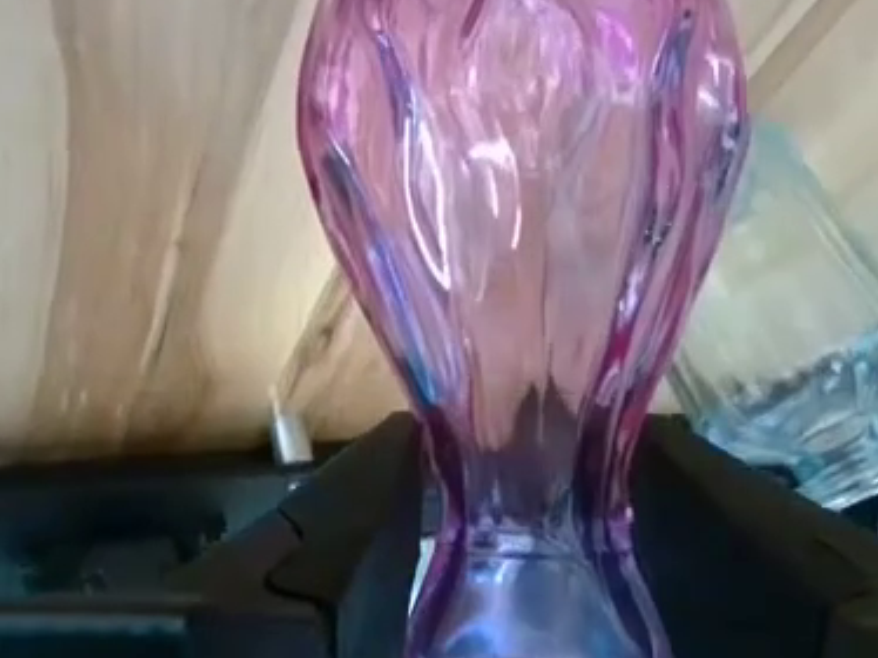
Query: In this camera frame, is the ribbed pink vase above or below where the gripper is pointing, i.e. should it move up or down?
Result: up
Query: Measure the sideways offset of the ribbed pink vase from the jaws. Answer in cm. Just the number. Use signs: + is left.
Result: 0.5
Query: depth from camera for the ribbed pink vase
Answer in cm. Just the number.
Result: 6.8
